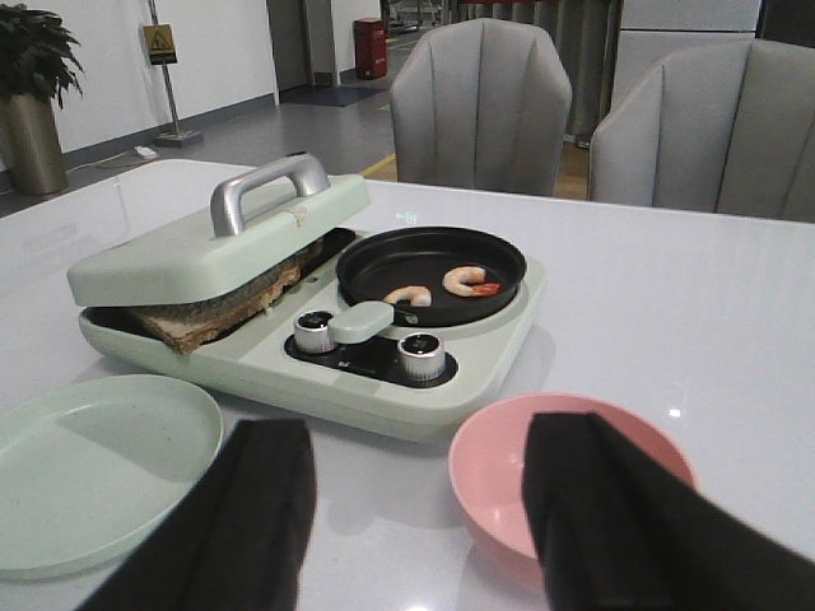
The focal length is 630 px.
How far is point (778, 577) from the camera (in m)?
0.063
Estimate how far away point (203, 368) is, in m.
0.471
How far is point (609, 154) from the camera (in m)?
1.215
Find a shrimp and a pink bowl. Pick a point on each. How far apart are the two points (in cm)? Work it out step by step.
Shrimp: pixel (417, 295), depth ≈ 51.6 cm
Pink bowl: pixel (485, 465), depth ≈ 38.3 cm
Difference across the image ≈ 10.9 cm
Depth difference = 51.6 - 38.3 = 13.3 cm
Total distance = √(difference across the image² + depth difference²) = √(10.9² + 13.3²) = 17.2 cm
